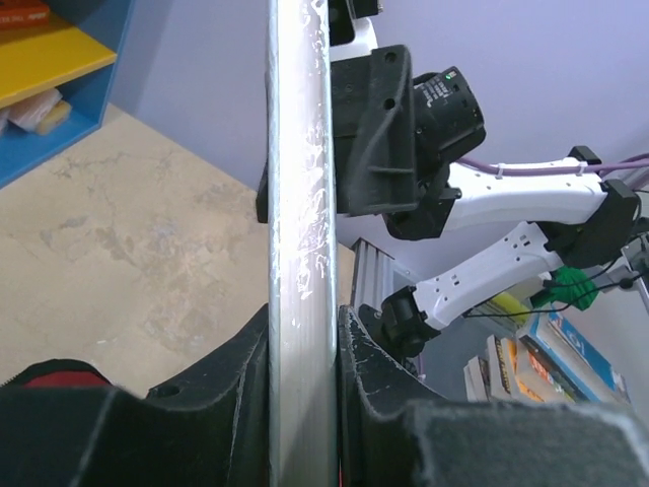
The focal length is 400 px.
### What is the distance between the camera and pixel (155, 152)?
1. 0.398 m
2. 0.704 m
2. 0.704 m

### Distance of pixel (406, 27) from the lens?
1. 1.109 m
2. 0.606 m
2. 0.606 m

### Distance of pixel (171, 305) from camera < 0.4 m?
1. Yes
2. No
2. No

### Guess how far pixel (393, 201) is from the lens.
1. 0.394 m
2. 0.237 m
2. 0.237 m

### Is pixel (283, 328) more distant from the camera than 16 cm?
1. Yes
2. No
2. No

